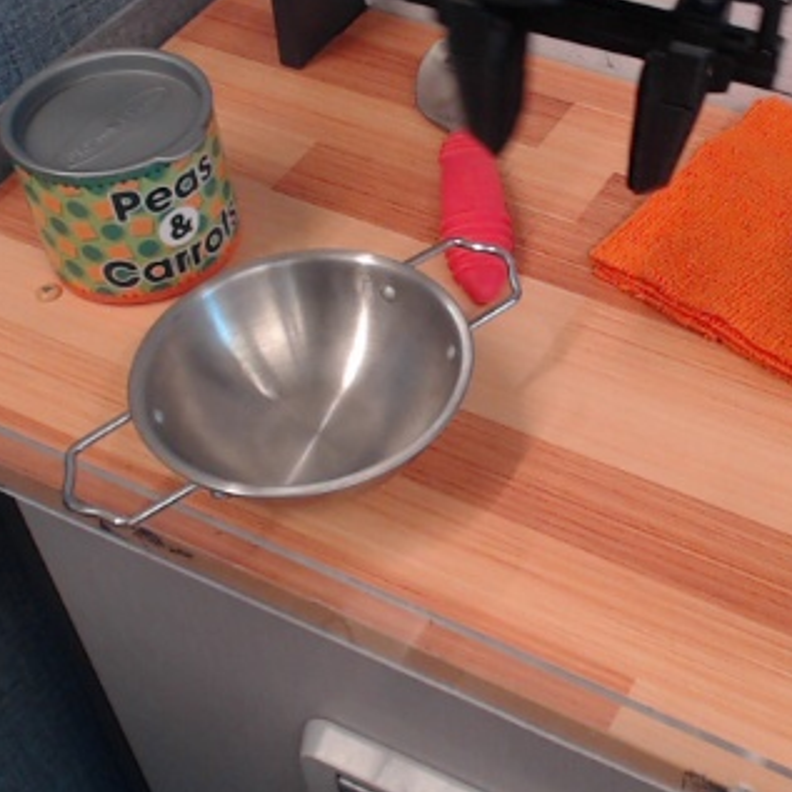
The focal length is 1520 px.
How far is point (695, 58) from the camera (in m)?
0.375
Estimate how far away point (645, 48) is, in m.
0.389
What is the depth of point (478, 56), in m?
0.394
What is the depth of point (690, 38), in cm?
37.6
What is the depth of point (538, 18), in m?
0.393
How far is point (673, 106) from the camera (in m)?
0.388
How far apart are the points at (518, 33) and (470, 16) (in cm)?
2.8
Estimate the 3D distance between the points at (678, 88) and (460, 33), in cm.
5.8
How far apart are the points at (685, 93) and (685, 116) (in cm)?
0.7
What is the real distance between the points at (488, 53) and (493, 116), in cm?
2.1
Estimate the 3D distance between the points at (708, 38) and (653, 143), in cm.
3.5
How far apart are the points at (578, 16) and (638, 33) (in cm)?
1.6
